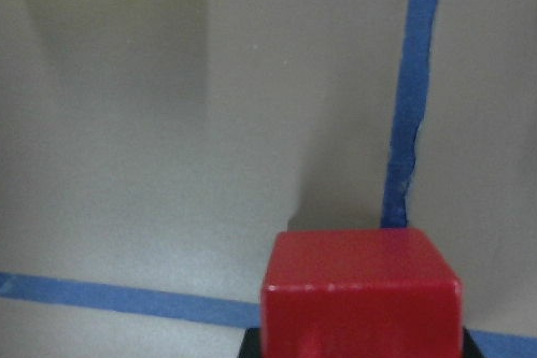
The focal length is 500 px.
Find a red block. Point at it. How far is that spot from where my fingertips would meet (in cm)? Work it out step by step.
Where the fingertips would meet: at (354, 353), depth ≈ 16.0 cm
Red block: at (362, 304), depth ≈ 12.2 cm
Forward = object depth - fingertip depth = 12.2 - 16.0 = -3.8 cm
Right of the fingertips ≈ -0.1 cm
Down from the fingertips ≈ -2.6 cm
Distance = sqrt(forward^2 + right^2 + down^2) = sqrt((-3.8)^2 + (-0.1)^2 + (-2.6)^2) = 4.6 cm
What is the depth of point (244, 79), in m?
0.165
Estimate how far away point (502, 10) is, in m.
0.155
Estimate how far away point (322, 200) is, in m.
0.169
